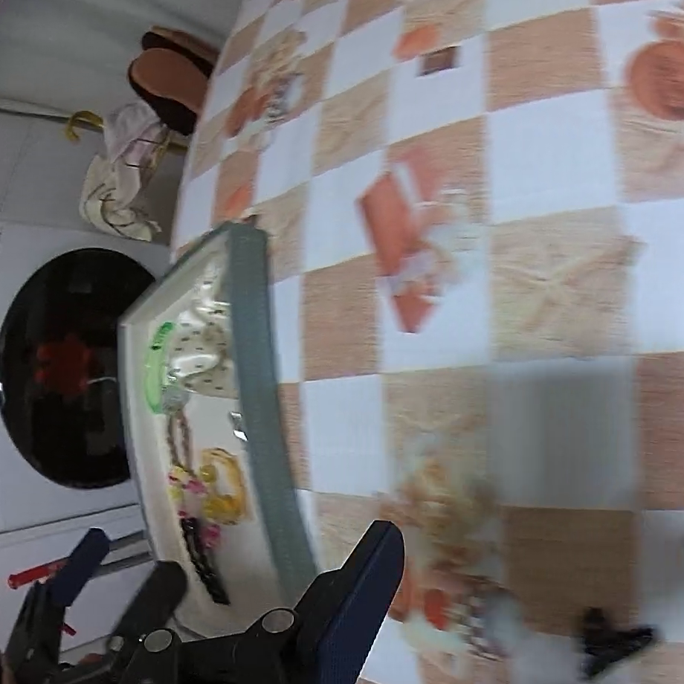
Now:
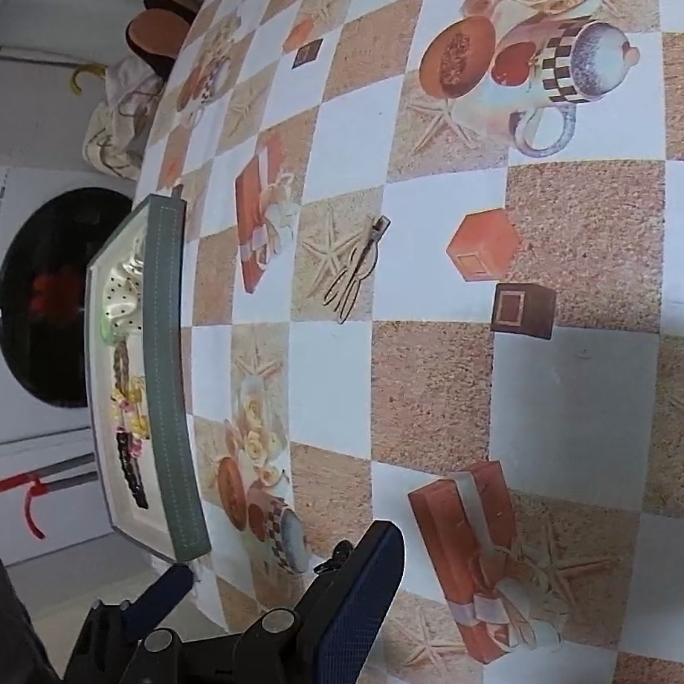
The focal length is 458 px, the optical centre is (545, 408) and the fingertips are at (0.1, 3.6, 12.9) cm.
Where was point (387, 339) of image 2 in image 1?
[655, 373]
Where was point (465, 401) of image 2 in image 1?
out of view
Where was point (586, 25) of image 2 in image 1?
out of view
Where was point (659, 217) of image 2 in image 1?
out of view
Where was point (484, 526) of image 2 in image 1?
out of view
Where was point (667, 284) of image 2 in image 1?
out of view
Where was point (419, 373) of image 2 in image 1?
out of view
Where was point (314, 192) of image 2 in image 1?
[507, 210]
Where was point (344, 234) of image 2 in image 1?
[571, 257]
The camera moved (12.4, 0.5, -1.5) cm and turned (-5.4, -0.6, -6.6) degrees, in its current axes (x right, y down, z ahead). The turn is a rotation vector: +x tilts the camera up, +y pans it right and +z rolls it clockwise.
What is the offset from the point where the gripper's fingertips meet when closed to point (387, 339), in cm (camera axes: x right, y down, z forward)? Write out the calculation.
In image 1: (655, 373)
Lens distortion: small
With the camera's turn undone = (655, 373) rotated by (5.4, 0.6, 6.6) degrees = (667, 342)
Shift in x = 667 - 387 = 280 px
Pixels from centre = 667 - 545 = 122 px
Depth = (focal length * move right - pixels from centre * move ahead) / shift = (458 * 12.4 - 122 * (-1.5)) / 280 = (5679.2 - (-183)) / 280 = 5862.2 / 280 = 20.9 cm
Right of the camera: about -7.6 cm
Down from the camera: about -3.3 cm
From the fingertips = (right, down, depth) - fingertips = (-7.6, -3.3, 20.9) - (0.1, 3.6, 12.9) = (-7.7, -6.9, 8.0) cm
Would closing now pinch that exact spot? no
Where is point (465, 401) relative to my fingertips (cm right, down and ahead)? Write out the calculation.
In image 1: out of view, so can't triangulate
Estimated depth: about 18.9 cm
Right of the camera = (x - centre x) * depth / focal length = (465 - 545) * 18.9 / 458 = -3.3 cm
Down from the camera = (y - centre y) * depth / focal length = (401 - 408) * 18.9 / 458 = -0.3 cm
From the fingertips = (right, down, depth) - fingertips = (-3.3, -0.3, 18.9) - (0.1, 3.6, 12.9) = (-3.4, -3.9, 6.0) cm
Would closing now pinch that exact spot? no
